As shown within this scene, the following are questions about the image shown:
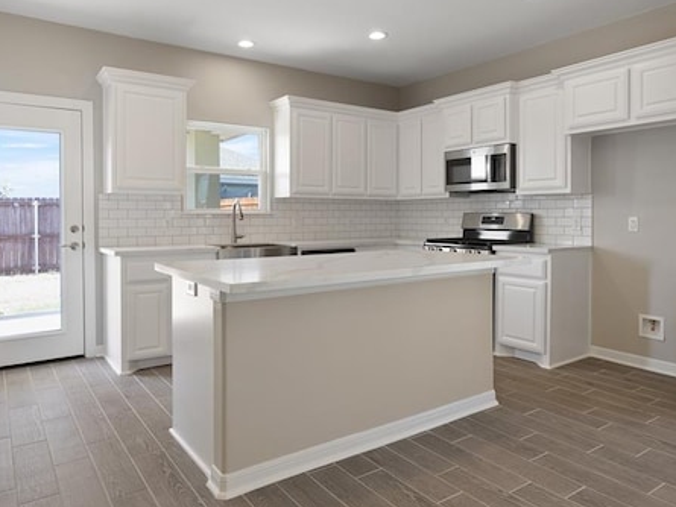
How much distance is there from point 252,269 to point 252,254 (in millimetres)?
2088

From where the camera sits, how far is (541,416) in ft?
10.4

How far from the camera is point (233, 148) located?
513cm

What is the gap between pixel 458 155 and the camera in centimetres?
505

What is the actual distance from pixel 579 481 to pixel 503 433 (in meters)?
0.55

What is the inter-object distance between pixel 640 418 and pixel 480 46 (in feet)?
10.8

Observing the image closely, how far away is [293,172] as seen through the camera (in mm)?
5089

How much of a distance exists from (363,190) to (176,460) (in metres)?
3.62

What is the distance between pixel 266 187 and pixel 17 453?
10.6ft

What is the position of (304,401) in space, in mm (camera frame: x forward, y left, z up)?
(2513, 158, -692)

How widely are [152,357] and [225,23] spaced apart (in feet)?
8.85

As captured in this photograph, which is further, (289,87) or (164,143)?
(289,87)

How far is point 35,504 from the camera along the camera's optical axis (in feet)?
7.20

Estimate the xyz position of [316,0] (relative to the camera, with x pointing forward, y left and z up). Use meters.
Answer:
(3.74, 0.15, 1.83)

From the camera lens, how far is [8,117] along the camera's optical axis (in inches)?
155

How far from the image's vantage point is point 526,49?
482cm

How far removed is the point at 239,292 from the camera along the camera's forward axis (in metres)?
2.09

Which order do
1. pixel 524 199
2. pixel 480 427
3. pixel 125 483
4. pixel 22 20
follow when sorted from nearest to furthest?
pixel 125 483, pixel 480 427, pixel 22 20, pixel 524 199

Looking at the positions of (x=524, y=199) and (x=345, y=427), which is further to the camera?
(x=524, y=199)

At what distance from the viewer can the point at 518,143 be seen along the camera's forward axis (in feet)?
15.0

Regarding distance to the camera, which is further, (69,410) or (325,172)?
(325,172)

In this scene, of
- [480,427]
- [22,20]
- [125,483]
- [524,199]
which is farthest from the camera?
[524,199]

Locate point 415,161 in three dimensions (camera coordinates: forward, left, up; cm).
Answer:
(560, -82, 98)
